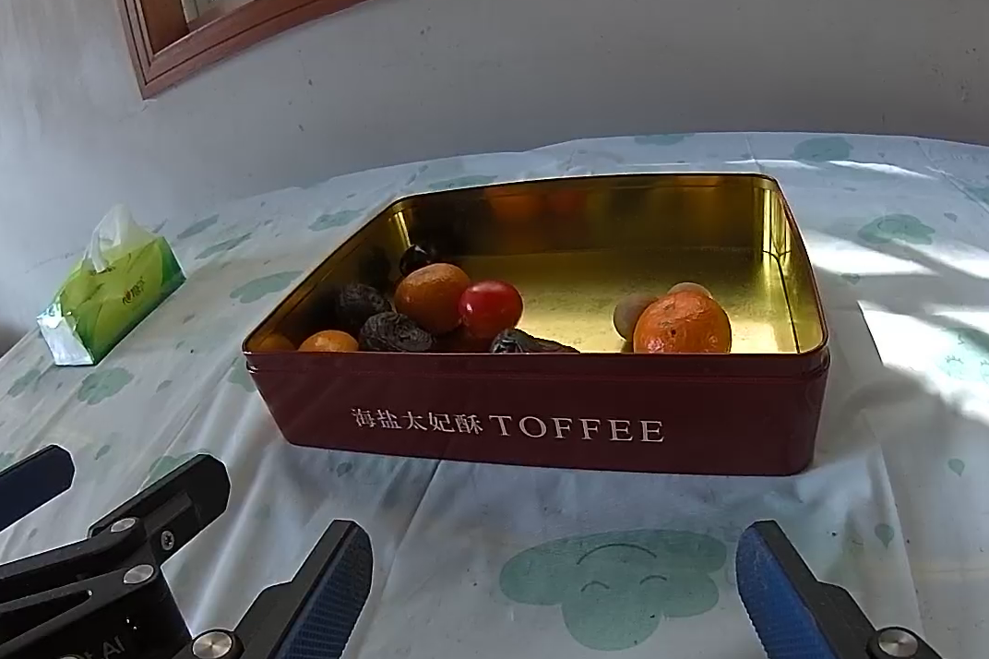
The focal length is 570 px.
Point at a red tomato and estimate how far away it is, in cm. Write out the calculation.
Position in the image: (492, 305)
Edge pixels: (461, 320), (519, 293)
Apparent size = sqrt((519 - 461)^2 + (320 - 293)^2) = 64 px
Actual size ≈ 3.1 cm
Distance = focal length * actual size / apparent size = 570 * 3.1 / 64 = 27.6 cm
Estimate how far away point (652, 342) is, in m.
0.217
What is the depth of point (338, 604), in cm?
9.1
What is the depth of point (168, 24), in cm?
67.3
